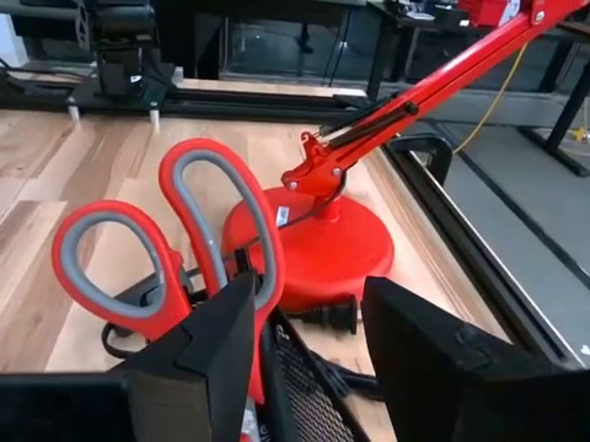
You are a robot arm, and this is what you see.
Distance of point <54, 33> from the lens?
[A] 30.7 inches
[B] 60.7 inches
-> [A]
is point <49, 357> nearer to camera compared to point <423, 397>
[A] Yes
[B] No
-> [B]
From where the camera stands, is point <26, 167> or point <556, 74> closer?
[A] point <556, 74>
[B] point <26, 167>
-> [B]
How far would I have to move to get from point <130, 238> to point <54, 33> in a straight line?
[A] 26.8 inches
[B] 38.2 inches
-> [A]
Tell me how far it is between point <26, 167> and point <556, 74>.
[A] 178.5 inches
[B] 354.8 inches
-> [A]
